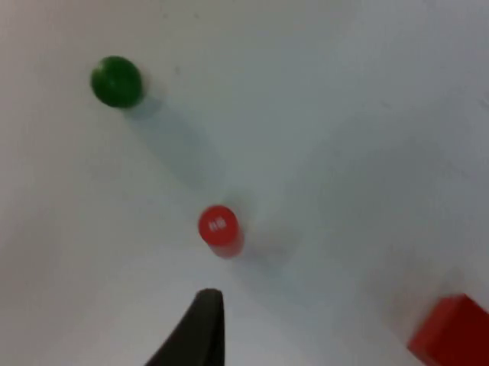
Q1. Width across the green ball, please. Tell me briefly.
A1. 1.6 inches or so.

